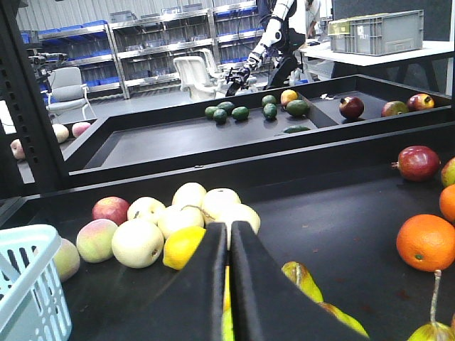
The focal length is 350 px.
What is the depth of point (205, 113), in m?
1.555
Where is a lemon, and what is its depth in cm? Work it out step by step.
Location: (182, 243)
Opposite edges: (168, 266), (192, 226)
Apparent size = √((192 − 168)² + (266 − 226)²) = 47 px
Actual size ≈ 7.6 cm
Distance from the camera = focal length × actual size ÷ apparent size = 350 × 7.6 ÷ 47 = 56.6 cm
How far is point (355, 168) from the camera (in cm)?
86.4
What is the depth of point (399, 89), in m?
1.288
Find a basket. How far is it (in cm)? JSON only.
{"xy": [33, 309], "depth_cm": 40.9}
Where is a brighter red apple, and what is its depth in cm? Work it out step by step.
Location: (351, 104)
Opposite edges: (339, 107), (363, 107)
Apparent size = 363 − 339 = 24 px
Actual size ≈ 7.8 cm
Distance from the camera = focal length × actual size ÷ apparent size = 350 × 7.8 ÷ 24 = 113.8 cm
